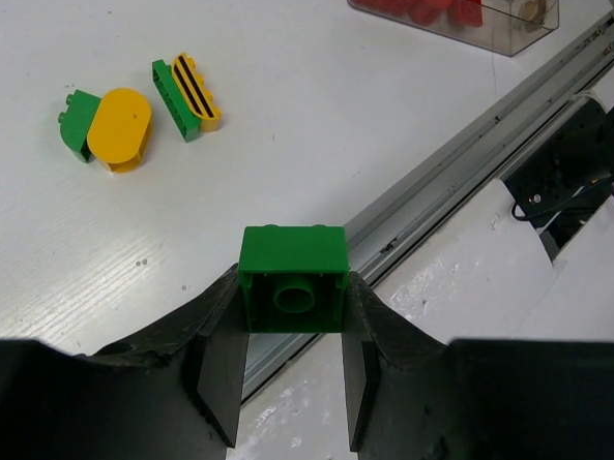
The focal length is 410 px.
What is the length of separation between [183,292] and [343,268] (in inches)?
10.07

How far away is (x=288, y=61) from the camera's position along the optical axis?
404 mm

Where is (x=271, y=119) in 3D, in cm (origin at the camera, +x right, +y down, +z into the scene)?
(-3.4, -10.6, 39.1)

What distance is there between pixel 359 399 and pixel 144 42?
378 millimetres

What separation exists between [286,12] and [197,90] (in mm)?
142

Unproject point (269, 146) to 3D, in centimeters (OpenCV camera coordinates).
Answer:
(-3.5, -8.0, 38.8)

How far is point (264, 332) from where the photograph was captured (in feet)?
0.479

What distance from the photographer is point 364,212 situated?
412 millimetres

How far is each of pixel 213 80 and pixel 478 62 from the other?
1.037 feet

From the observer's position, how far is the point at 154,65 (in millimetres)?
333

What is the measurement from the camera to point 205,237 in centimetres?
36.0

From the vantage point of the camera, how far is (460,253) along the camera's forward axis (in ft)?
1.431

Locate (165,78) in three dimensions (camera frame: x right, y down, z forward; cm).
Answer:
(-11.7, -12.5, 33.5)

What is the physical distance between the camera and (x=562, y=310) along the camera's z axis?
48.1cm

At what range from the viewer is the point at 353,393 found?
0.096 meters

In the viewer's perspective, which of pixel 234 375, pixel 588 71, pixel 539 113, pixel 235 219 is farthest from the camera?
pixel 588 71

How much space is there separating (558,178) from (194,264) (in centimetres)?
42.9

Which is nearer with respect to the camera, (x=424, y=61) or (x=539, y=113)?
(x=424, y=61)

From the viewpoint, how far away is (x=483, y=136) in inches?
18.97

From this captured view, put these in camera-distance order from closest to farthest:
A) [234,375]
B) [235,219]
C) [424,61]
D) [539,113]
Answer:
1. [234,375]
2. [235,219]
3. [424,61]
4. [539,113]

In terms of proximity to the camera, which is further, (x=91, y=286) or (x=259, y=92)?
(x=259, y=92)

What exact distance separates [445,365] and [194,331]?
5.9 cm
